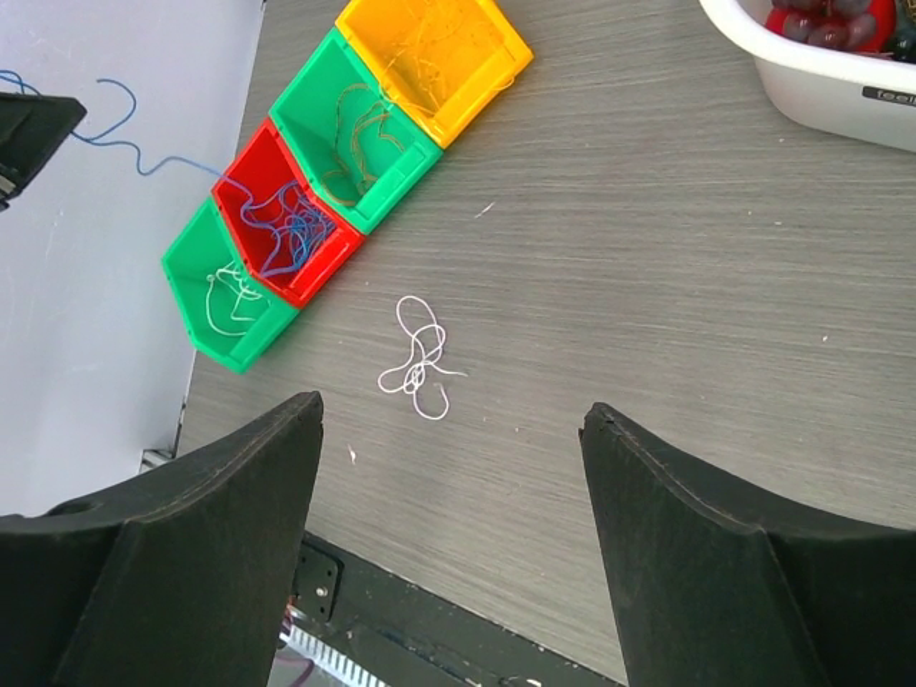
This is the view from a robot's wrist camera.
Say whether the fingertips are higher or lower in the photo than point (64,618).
Higher.
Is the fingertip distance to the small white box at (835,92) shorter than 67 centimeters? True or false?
True.
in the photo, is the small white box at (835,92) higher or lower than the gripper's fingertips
Higher.
